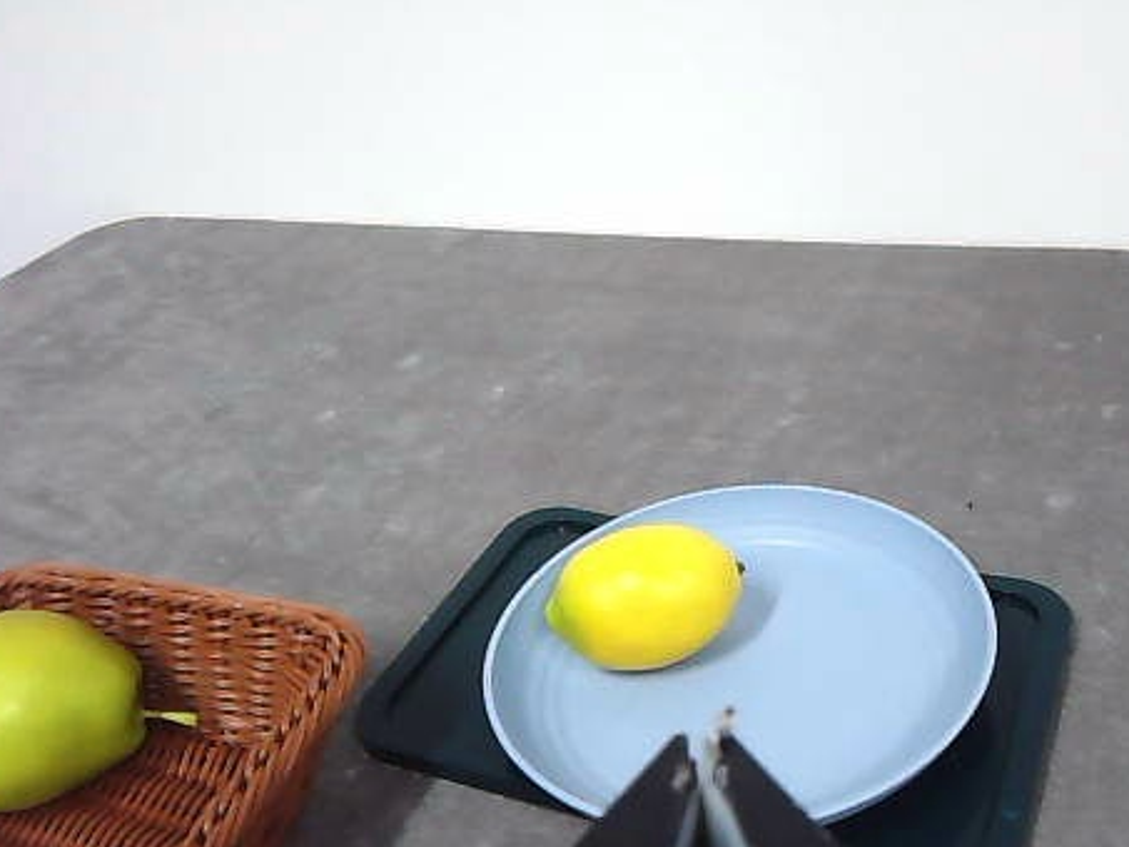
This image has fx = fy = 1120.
1. Splitting the image down the middle and listing items per half, on which half's list, left or right, does the plate located at (851,661) not appear?
A. left
B. right
A
2. The black tray located at (945,838) lands on which side, left or right, if the image is flipped side-to-side?
A. right
B. left
B
3. Counting pixel columns from the left edge, does the black tray located at (945,838) come after the middle column?
A. no
B. yes
B
